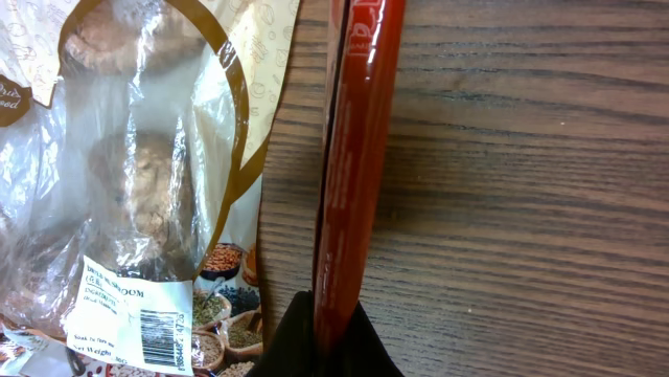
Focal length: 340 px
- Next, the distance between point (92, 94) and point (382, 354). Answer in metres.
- ~0.123 m
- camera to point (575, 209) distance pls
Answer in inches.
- Approximately 4.6 in.
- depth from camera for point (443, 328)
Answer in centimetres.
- It's 13.2 cm away.
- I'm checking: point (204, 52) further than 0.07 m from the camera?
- yes
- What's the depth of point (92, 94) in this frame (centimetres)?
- Roughly 11.6 cm.
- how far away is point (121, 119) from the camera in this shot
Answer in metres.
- Maybe 0.117 m.
